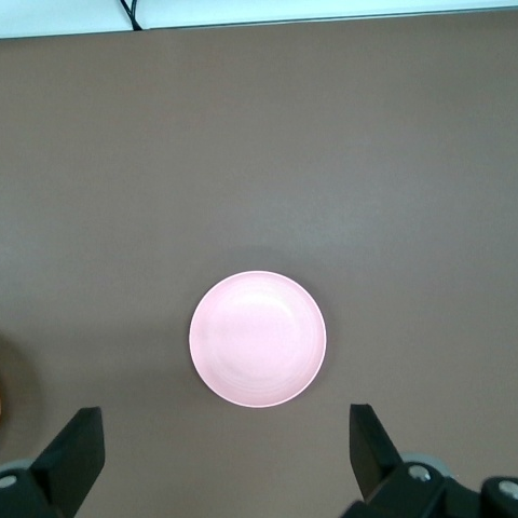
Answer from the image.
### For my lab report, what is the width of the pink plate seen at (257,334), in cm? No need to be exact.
19

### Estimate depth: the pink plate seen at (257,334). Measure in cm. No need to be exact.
61

